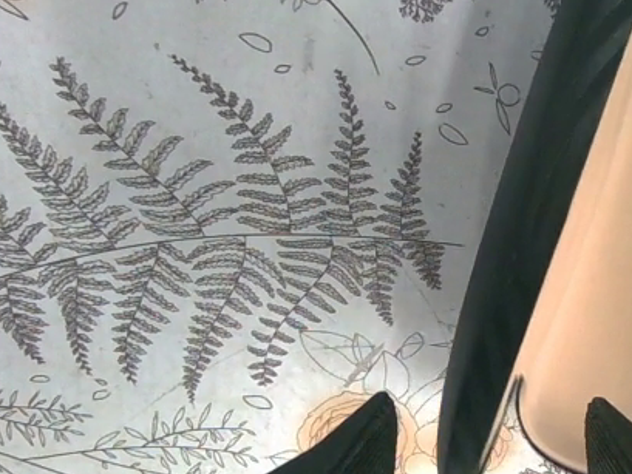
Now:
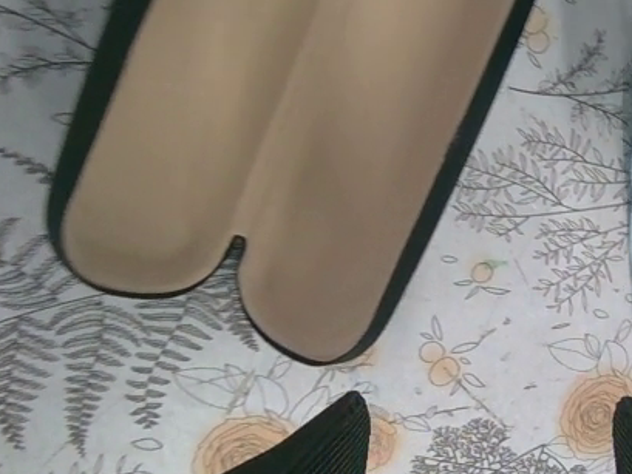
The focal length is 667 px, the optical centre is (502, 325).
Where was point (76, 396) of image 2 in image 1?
[199, 337]
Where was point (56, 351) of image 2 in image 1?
[189, 286]
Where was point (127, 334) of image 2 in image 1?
[263, 282]
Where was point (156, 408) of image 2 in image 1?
[275, 366]
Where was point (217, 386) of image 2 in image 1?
[341, 355]
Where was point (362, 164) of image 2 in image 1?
hidden
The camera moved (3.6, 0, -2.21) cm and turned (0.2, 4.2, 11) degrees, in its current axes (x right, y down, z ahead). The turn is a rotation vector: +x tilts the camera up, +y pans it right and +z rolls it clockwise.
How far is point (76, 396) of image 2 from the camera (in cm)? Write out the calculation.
Same point in image 1: (199, 337)
Lens distortion: small
Without the rotation = (199, 337) rotated by (-0.2, -4.2, -11) degrees = (147, 404)
Parallax in x = 147 − 76 = 71 px
Pixels from centre = 147 − 502 = -355 px
Depth = (focal length × move right − pixels from centre × move ahead) / parallax = (667 × 3.6 − (-355) × (-2.21)) / 71 = (2401.2 − 784.55) / 71 = 1616.65 / 71 = 22.8 cm
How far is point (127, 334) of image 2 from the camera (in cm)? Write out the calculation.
Same point in image 1: (263, 282)
Lens distortion: small
Without the rotation = (263, 282) rotated by (-0.2, -4.2, -11) degrees = (203, 336)
Parallax in x = 203 − 127 = 76 px
Pixels from centre = 203 − 502 = -299 px
Depth = (focal length × move right − pixels from centre × move ahead) / parallax = (667 × 3.6 − (-299) × (-2.21)) / 76 = (2401.2 − 660.79) / 76 = 1740.41 / 76 = 22.9 cm
